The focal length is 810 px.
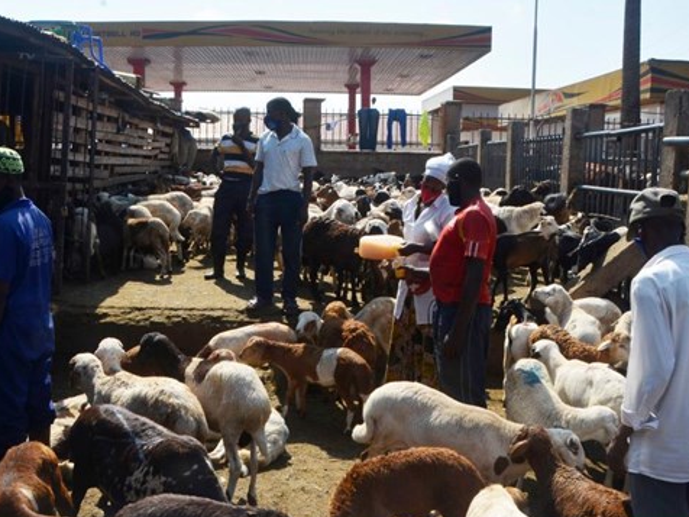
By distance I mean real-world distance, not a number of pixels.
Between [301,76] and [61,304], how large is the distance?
96.4ft

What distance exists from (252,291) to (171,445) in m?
5.64

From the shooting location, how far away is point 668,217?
3.36 metres

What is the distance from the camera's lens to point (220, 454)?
19.2ft

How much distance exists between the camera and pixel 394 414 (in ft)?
17.0

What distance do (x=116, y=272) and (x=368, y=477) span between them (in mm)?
7341

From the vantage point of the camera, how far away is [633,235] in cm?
359

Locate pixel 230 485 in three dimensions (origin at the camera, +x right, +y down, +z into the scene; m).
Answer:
(-0.74, 1.47, 5.27)

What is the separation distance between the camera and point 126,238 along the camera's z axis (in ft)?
36.0

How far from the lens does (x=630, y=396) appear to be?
3.25 meters

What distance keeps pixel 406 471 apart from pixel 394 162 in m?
21.4

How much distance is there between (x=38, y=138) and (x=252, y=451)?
6018mm

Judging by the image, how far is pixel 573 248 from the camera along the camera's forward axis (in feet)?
36.0

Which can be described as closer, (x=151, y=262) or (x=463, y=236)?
(x=463, y=236)

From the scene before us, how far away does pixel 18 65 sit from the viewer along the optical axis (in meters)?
9.14

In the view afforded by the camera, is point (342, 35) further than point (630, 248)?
Yes

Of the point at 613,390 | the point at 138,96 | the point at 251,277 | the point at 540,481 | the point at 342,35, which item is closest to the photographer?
the point at 540,481

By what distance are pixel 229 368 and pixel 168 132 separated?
657 inches

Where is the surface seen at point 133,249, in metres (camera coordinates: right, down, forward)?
(-2.89, -0.12, 11.09)

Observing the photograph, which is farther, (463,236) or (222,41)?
(222,41)

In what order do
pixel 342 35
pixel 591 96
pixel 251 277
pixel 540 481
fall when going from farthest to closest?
pixel 591 96 → pixel 342 35 → pixel 251 277 → pixel 540 481

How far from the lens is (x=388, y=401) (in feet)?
17.1

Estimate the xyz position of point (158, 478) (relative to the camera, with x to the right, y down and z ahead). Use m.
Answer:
(-0.94, 1.11, 4.10)
